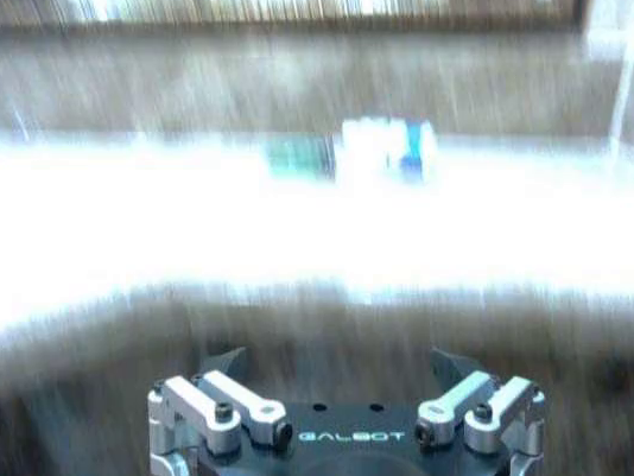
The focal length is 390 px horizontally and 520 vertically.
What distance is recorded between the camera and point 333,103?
2.027 ft

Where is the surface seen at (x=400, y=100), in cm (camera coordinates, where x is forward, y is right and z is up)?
(60.5, 13.0, 16.2)

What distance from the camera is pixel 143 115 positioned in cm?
65.3

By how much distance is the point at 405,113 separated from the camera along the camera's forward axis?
0.612m

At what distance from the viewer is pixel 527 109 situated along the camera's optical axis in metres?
0.585

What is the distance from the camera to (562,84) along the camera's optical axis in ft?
1.872

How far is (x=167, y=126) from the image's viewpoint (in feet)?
2.141

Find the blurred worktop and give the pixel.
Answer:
(292,215)

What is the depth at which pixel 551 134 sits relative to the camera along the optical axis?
1.924 feet

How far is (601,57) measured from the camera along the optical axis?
0.557 m
